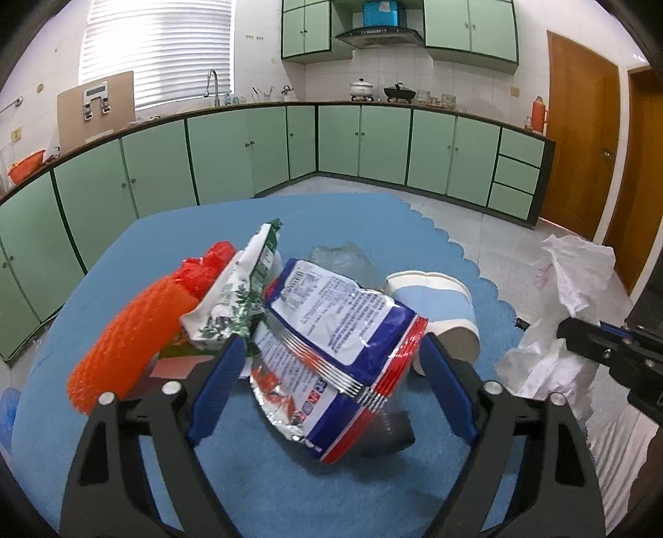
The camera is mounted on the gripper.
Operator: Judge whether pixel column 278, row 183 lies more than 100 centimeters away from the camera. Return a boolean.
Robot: True
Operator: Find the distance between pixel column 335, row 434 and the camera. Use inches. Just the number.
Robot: 3.9
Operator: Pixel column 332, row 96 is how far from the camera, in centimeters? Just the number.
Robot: 247.5
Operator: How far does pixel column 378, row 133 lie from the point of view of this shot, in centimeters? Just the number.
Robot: 198.7
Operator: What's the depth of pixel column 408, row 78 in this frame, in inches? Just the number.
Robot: 77.0
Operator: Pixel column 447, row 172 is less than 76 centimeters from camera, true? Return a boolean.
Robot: False
